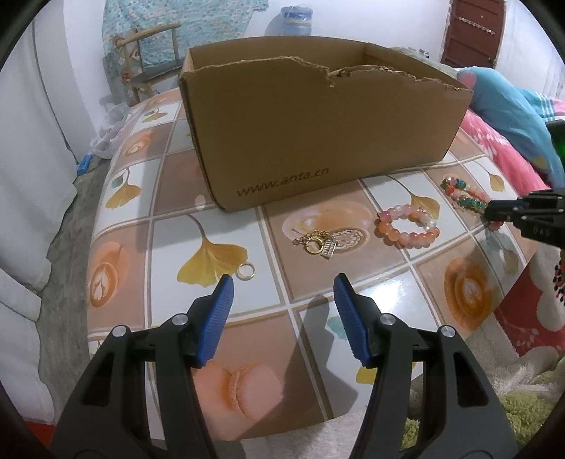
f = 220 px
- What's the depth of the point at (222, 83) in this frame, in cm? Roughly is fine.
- 9 cm.
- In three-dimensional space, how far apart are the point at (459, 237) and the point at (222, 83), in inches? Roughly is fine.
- 9 in.
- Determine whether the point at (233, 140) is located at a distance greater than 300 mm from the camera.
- Nope.
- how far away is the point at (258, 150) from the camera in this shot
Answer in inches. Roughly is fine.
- 5 in.
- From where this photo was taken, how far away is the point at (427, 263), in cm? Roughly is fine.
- 14 cm.
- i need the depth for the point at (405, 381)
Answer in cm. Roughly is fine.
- 4 cm.
